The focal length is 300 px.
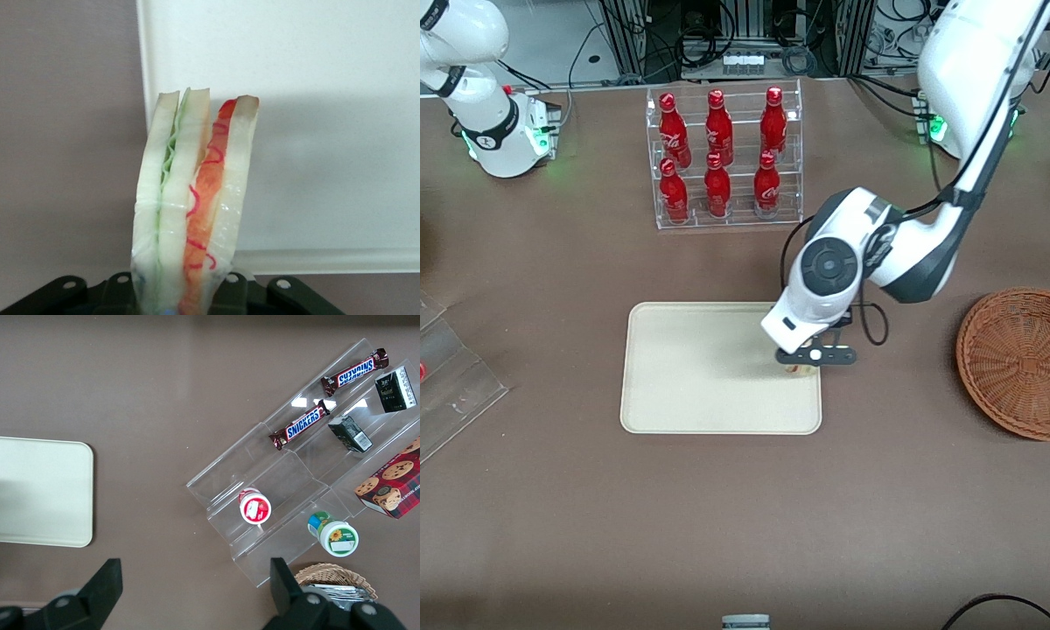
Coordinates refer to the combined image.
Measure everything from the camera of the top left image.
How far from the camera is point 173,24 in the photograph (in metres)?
0.213

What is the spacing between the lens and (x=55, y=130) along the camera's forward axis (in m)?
0.241

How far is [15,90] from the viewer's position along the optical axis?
23.1cm

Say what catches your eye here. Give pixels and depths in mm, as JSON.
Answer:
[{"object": "tray", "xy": [330, 108], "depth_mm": 233}, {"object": "sandwich", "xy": [192, 209], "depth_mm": 117}]

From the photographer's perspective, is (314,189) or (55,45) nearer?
(55,45)

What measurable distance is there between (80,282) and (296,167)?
0.189m

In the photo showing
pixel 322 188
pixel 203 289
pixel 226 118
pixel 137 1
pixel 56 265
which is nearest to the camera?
pixel 203 289

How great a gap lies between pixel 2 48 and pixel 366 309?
397 millimetres

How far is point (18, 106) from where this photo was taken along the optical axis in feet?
0.773

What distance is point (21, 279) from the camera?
0.948 feet

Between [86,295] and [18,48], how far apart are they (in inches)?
7.94

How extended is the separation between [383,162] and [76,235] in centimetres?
27.6

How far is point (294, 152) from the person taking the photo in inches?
9.60

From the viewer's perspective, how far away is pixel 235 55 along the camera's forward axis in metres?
0.220

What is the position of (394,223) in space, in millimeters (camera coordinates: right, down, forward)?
(166, 60, 265)

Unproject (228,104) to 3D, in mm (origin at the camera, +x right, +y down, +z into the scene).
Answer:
(10, -27, 152)

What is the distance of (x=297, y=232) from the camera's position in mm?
267

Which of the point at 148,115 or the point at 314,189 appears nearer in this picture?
the point at 148,115
